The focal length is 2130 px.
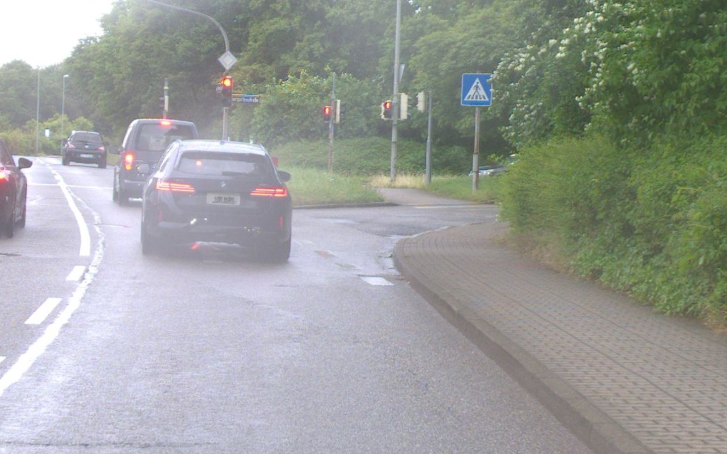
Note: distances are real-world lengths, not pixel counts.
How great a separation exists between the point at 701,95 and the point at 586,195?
438cm

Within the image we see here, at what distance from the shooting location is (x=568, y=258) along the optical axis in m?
24.3

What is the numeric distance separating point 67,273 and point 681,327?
350 inches

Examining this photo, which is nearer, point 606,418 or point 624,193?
point 606,418

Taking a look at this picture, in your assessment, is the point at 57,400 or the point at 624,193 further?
the point at 624,193

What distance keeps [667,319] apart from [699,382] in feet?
15.4

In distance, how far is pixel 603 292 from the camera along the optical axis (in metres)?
21.0

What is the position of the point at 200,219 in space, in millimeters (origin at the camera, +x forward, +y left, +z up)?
(26275, 2008, 84)

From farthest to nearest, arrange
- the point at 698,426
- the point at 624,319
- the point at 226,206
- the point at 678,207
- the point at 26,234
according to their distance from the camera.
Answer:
the point at 26,234 > the point at 226,206 > the point at 678,207 > the point at 624,319 > the point at 698,426

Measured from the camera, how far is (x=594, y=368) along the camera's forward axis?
44.4ft

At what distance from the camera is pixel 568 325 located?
1675 centimetres

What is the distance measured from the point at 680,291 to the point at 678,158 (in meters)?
2.83

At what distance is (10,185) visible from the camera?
28735mm

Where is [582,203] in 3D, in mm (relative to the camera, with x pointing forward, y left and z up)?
(25220, -2592, 275)

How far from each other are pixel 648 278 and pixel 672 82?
6.92ft

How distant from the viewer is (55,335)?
1632 cm

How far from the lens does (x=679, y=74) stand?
20.9 metres

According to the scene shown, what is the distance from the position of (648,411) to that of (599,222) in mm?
13178

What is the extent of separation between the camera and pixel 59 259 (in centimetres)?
2605

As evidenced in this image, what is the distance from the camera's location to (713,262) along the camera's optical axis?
16777mm

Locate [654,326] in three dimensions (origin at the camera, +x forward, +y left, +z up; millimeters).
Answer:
(16863, -2306, -783)

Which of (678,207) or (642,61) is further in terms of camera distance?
(642,61)

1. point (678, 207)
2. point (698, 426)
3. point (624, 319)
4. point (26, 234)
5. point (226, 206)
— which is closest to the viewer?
point (698, 426)
